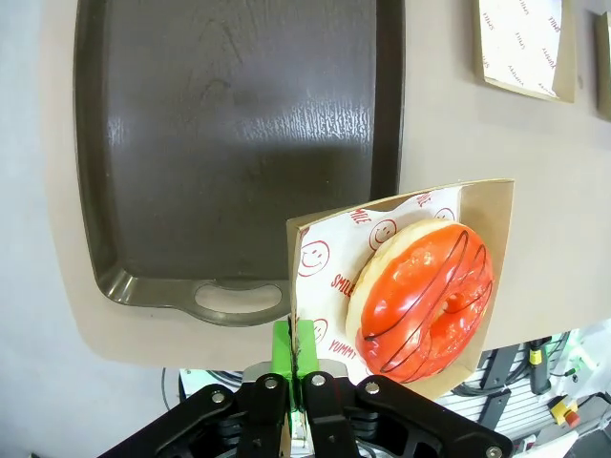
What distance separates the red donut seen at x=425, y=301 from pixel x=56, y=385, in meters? About 1.972m apart.
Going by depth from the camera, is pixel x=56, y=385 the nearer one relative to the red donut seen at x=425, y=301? No.
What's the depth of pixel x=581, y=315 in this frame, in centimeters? Somewhere near 40.6cm.
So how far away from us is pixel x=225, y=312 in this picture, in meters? I'd estimate 0.322m.
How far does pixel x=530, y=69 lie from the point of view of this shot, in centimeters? The depth is 28.2cm.
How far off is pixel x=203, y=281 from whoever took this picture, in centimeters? About 33.0cm.
